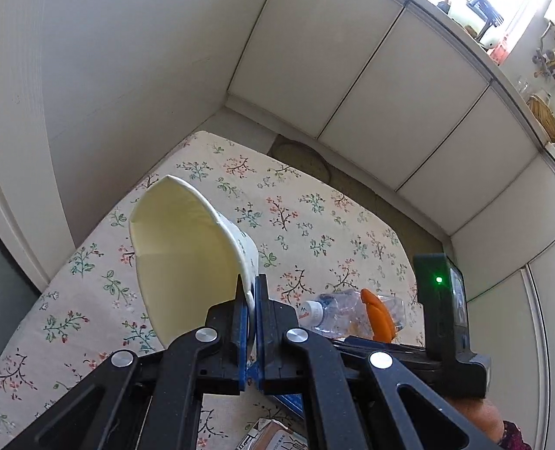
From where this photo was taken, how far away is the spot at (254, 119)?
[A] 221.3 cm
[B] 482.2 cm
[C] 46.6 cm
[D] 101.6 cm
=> [D]
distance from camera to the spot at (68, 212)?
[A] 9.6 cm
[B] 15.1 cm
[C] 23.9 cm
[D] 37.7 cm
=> [D]
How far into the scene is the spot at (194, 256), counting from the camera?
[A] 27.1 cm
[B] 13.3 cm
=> [B]
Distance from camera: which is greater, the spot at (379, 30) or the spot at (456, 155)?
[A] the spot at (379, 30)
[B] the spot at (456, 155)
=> [B]
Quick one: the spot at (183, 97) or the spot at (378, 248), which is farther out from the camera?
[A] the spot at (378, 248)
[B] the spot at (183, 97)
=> [B]
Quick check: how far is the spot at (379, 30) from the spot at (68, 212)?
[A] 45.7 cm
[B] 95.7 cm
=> [B]
